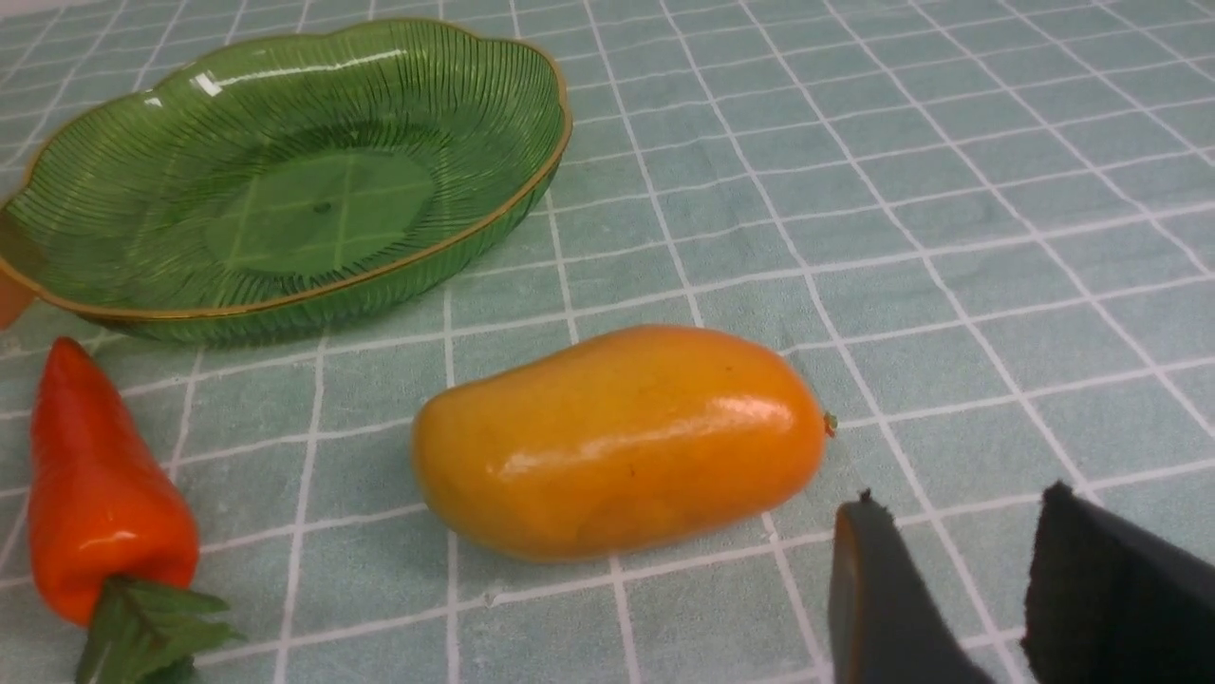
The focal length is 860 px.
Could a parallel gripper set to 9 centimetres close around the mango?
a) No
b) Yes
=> b) Yes
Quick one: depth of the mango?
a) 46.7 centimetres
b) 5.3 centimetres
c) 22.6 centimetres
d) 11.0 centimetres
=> c) 22.6 centimetres
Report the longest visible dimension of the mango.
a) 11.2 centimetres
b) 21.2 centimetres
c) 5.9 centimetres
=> a) 11.2 centimetres
